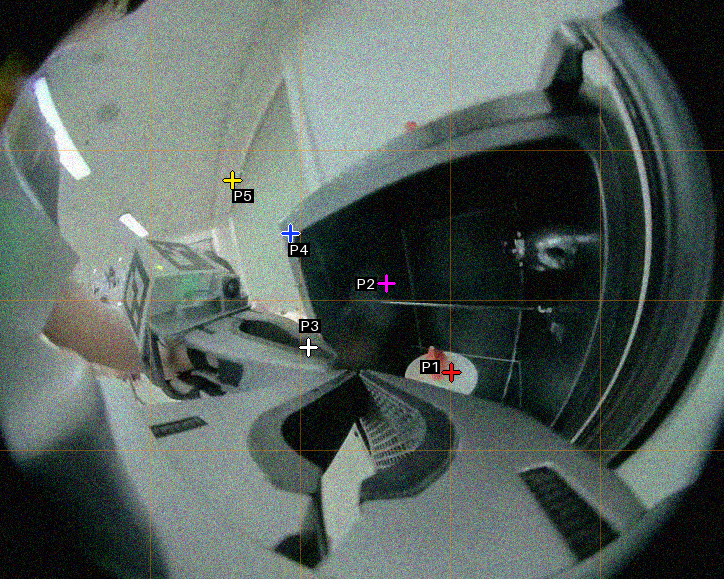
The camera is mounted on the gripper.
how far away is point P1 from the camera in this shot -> 32.5 centimeters
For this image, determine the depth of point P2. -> 39.6 centimeters
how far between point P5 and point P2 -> 316.5 centimeters
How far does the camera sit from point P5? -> 205.6 centimeters
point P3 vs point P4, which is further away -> Point P4
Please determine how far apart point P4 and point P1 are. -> 41.6 centimeters
